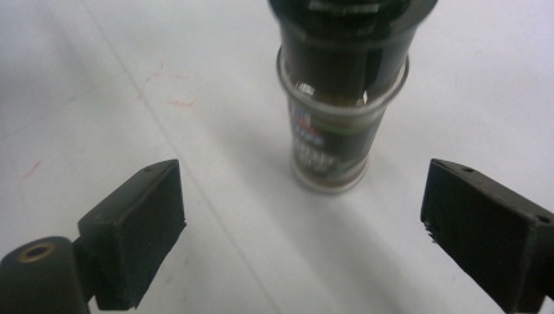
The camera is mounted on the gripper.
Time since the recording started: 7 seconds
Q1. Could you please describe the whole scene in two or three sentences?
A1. A small clear container with a black lid and a dark label stands upright on a pale, mostly plain surface. Dark gripper fingers reach in from the left and right edges of the photo. The surface has a thin line running across it and a few faint reddish marks.

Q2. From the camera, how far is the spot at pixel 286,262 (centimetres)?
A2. 13.9

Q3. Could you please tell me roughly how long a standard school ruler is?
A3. About 30 centimetres

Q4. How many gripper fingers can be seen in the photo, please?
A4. There are two gripper fingers in view.

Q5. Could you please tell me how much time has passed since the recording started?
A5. 7 seconds

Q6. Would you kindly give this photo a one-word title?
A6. Seasoning

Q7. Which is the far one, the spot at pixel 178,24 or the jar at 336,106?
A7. spot at pixel 178,24

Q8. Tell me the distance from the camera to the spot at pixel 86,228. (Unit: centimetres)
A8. 5.9

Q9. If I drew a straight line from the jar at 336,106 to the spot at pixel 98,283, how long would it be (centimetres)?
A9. 7.5

